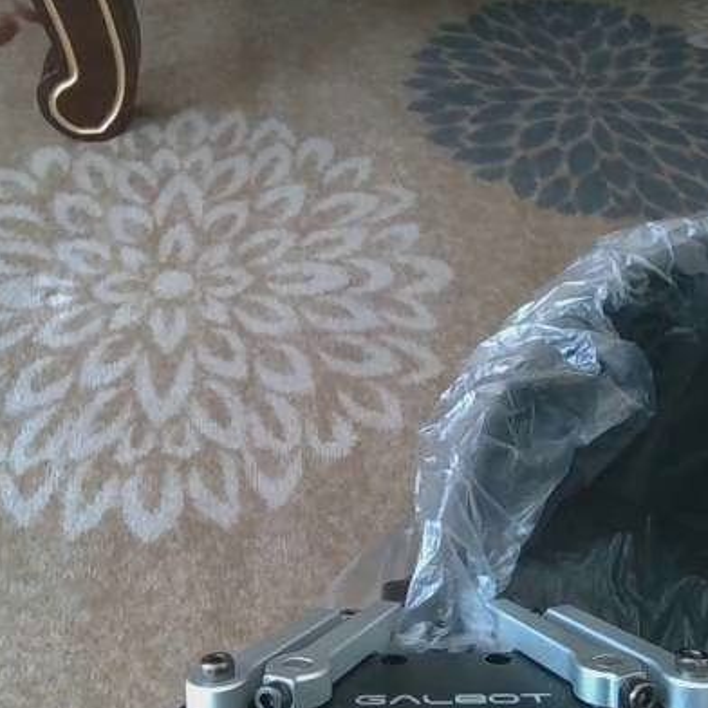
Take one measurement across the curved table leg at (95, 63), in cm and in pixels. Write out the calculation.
Actual span ~ 8.2 cm
Opposite edges: (46, 63), (138, 63)
Span in pixels = 138 - 46 = 92 px
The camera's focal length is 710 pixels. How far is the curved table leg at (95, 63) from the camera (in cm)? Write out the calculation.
Distance from the camera = focal length * actual span / span in pixels = 710 * 8.2 / 92 = 63.3 cm
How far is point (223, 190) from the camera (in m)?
0.64
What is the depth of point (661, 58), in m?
0.79
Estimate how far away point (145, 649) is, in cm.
42.8
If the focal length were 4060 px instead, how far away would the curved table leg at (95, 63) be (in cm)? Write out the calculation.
Distance from the camera = focal length * actual span / span in pixels = 4060 * 8.2 / 92 = 361.9 cm
